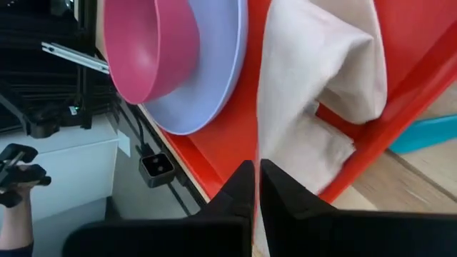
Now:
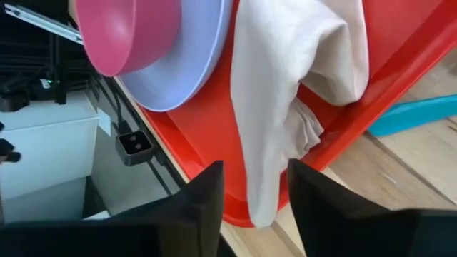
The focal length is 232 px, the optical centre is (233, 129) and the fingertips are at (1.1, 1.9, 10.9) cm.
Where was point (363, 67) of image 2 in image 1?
[380, 86]
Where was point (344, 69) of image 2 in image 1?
[367, 84]
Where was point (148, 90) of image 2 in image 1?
[170, 114]
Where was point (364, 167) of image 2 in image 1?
[389, 185]
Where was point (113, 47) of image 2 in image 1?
[139, 78]
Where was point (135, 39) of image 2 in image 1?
[160, 71]
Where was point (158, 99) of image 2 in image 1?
[179, 123]
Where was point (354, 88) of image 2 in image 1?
[374, 105]
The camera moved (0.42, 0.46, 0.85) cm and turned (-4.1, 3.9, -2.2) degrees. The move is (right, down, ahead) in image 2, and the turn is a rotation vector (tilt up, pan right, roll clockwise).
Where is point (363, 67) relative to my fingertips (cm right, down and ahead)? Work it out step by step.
Same point in image 1: (380, 86)
Lens distortion: small
With the camera's turn undone = (380, 86) rotated by (4.1, -3.9, 2.2) degrees = (362, 76)
Disparity in y = 76 - 67 = 9 px, too small to triangulate
Depth by eye ≈ 15.1 cm
Right of the camera = (x - centre x) × depth / focal length = (363 - 233) × 15.1 / 232 = 8.5 cm
Down from the camera = (y - centre y) × depth / focal length = (67 - 129) × 15.1 / 232 = -4.0 cm
Offset = (right, down, depth) - fingertips = (8.5, -4.0, 15.1) - (1.1, 1.9, 10.9) = (7.4, -5.9, 4.2) cm
Would the fingertips close on that exact spot? no
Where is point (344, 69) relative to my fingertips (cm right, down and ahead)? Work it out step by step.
Same point in image 1: (367, 84)
Lens distortion: small
With the camera's turn undone = (367, 84) rotated by (4.1, -3.9, 2.2) degrees = (350, 73)
Disparity in x = 350 - 344 = 6 px, too small to triangulate
Depth by eye ≈ 14.7 cm
Right of the camera = (x - centre x) × depth / focal length = (344 - 233) × 14.7 / 232 = 7.0 cm
Down from the camera = (y - centre y) × depth / focal length = (69 - 129) × 14.7 / 232 = -3.8 cm
Offset = (right, down, depth) - fingertips = (7.0, -3.8, 14.7) - (1.1, 1.9, 10.9) = (5.9, -5.7, 3.8) cm
Would the fingertips close on that exact spot? no
